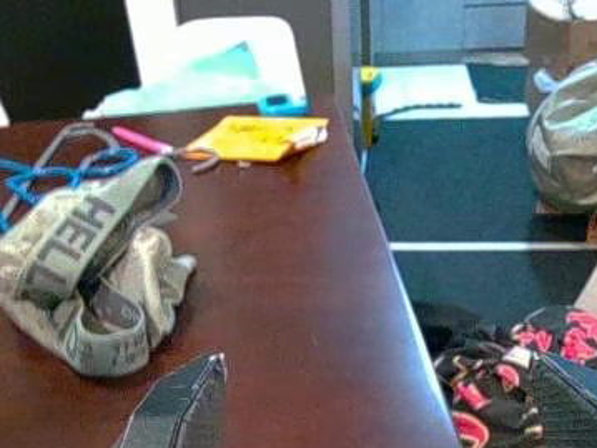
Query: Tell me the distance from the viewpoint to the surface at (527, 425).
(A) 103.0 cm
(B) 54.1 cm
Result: (B) 54.1 cm
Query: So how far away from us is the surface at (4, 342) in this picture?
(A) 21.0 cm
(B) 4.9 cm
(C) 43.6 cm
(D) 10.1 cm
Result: (C) 43.6 cm
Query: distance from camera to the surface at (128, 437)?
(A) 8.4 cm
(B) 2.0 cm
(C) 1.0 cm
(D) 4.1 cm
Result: (A) 8.4 cm
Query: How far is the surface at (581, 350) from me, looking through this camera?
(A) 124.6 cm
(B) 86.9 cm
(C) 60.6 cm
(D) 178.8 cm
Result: (C) 60.6 cm
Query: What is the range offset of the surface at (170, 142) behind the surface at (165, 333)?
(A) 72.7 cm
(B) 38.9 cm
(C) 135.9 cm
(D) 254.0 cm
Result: (B) 38.9 cm
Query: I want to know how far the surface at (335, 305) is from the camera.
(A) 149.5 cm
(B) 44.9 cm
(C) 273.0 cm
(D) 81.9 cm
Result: (B) 44.9 cm
